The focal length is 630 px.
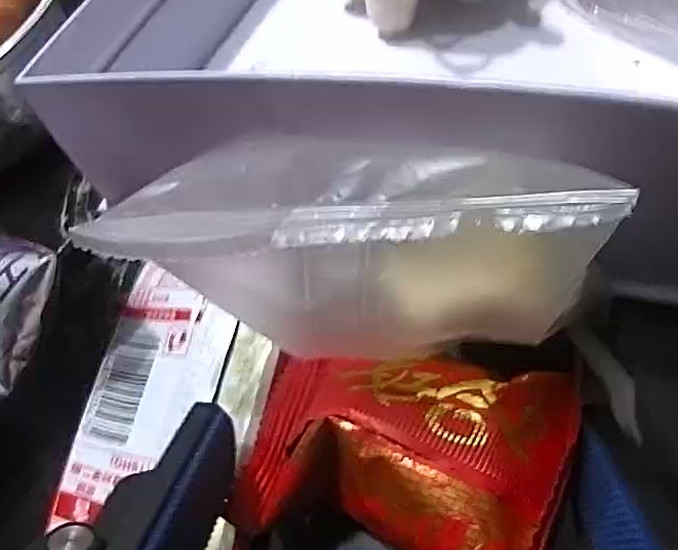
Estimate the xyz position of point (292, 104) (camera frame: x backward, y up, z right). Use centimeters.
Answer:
(-12.4, 3.4, -1.0)

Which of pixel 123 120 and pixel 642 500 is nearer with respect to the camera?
pixel 642 500

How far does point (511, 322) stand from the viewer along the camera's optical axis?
0.316 feet

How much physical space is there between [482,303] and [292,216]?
1.21 inches

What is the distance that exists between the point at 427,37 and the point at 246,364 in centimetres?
12.6

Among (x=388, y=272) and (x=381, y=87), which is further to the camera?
(x=381, y=87)

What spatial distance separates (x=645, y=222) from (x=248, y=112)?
85mm

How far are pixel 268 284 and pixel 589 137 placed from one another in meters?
0.060

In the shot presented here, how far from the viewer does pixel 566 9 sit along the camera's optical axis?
0.624 ft

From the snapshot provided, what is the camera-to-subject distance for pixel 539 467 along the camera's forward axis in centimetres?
9.8

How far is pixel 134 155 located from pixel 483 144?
0.098 meters

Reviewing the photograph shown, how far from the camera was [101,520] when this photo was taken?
8.5 cm

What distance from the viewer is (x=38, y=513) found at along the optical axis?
14.9 centimetres

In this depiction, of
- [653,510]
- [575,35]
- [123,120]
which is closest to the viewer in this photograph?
[653,510]

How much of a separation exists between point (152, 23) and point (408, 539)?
0.600ft

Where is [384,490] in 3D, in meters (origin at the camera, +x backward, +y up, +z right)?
(-0.105, -0.037, 0.007)

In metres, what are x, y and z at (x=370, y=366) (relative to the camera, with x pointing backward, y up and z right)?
(-0.111, -0.016, 0.005)

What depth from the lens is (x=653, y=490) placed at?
0.083 meters

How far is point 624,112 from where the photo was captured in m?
0.093

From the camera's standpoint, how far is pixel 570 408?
106 millimetres

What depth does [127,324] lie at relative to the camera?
0.163 metres

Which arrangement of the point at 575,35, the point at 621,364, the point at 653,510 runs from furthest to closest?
1. the point at 575,35
2. the point at 621,364
3. the point at 653,510

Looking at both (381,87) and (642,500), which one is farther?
(381,87)
